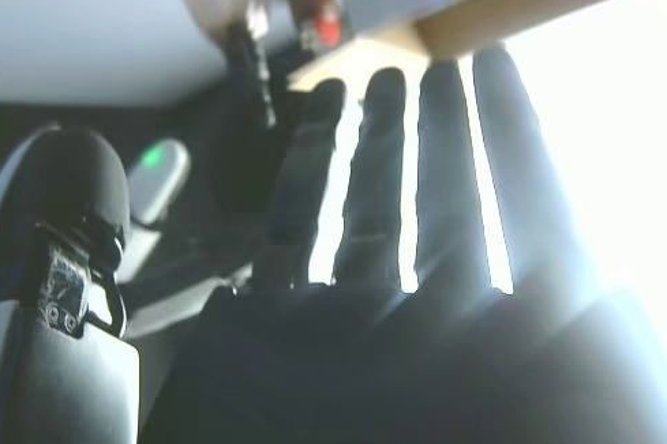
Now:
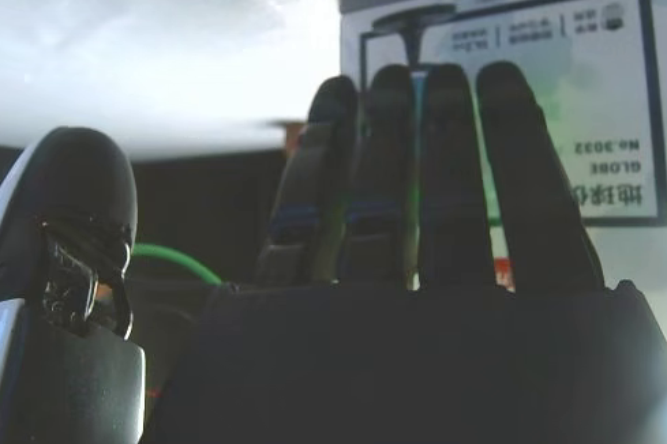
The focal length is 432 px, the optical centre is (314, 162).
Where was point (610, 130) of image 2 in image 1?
out of view
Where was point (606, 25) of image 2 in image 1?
out of view
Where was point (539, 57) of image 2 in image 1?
out of view
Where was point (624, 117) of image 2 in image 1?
out of view
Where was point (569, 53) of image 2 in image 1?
out of view
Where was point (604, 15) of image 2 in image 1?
out of view
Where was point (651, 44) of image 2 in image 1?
out of view
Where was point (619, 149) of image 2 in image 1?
out of view
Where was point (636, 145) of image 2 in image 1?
out of view
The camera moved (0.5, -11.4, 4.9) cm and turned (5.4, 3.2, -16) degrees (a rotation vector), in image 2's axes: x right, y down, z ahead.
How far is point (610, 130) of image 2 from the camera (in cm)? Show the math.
Match in image 1: out of view, so can't triangulate
Estimated depth ≈ 16.2 cm
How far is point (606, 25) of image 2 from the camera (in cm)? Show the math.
Match in image 1: out of view, so can't triangulate
Estimated depth ≈ 16.6 cm
